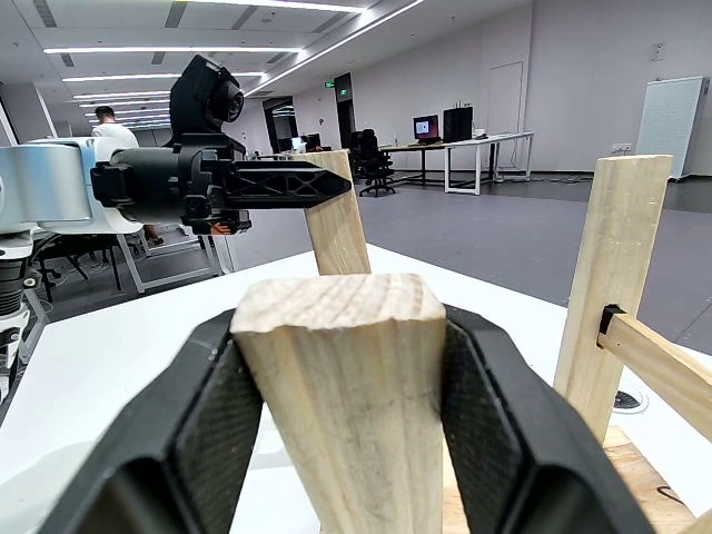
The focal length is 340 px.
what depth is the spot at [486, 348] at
6.6 cm
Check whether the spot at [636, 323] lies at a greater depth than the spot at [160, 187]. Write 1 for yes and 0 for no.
0
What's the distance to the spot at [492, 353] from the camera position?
6.5 cm
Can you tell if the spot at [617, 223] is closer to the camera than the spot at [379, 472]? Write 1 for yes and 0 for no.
0
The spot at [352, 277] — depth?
9.1 cm
